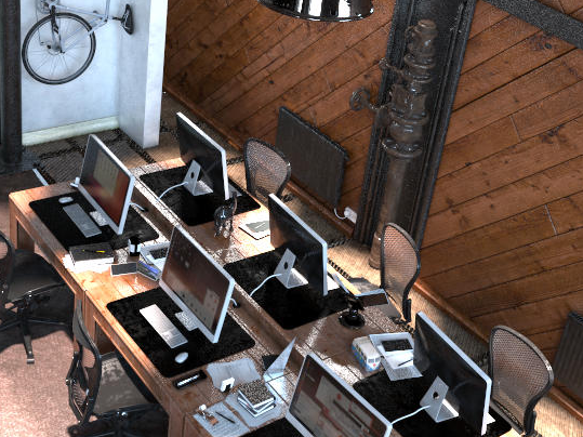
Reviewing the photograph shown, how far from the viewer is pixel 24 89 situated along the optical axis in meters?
9.53

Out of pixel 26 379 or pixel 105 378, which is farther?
pixel 26 379

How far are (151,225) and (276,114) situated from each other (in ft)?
8.34

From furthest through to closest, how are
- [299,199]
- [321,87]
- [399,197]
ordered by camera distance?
[299,199], [321,87], [399,197]

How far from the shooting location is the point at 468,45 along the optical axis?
7.35 m

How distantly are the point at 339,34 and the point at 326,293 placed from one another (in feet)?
9.07

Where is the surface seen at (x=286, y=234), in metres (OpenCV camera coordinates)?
(-0.04, 0.11, 6.98)

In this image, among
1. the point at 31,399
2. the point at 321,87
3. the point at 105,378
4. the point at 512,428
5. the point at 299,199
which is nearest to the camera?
the point at 512,428

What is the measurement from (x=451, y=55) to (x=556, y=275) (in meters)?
1.93

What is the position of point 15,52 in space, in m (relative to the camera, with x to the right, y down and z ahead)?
(-2.47, -1.50, 8.85)

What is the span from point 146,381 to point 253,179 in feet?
8.61

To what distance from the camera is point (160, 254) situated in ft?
23.7

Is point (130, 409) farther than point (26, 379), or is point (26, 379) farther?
point (26, 379)

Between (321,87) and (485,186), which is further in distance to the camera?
(321,87)

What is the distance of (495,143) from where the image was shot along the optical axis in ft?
24.2

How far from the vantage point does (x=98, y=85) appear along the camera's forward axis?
1002 cm

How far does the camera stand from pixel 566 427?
23.7ft

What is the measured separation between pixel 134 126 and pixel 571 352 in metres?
5.12

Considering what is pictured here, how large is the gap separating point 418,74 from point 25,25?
3.87 m

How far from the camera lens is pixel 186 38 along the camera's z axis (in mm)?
10677

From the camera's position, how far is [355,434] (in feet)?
17.7

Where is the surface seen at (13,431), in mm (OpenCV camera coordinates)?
(-1825, 1400, 6648)

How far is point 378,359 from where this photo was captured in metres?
6.41
